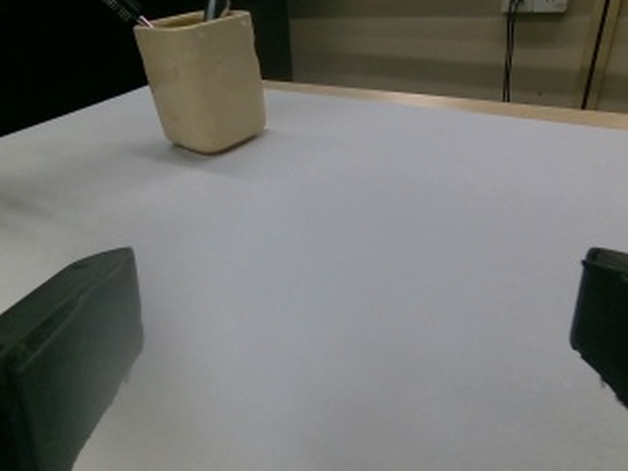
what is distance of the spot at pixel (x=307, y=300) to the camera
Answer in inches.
9.0 inches
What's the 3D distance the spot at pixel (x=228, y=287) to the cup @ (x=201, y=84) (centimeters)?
20.2 centimeters
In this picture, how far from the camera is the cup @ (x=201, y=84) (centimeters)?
36.7 centimeters
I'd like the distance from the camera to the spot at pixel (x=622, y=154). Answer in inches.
12.7 inches
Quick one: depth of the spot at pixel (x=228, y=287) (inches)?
9.6 inches
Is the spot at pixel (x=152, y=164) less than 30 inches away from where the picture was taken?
yep
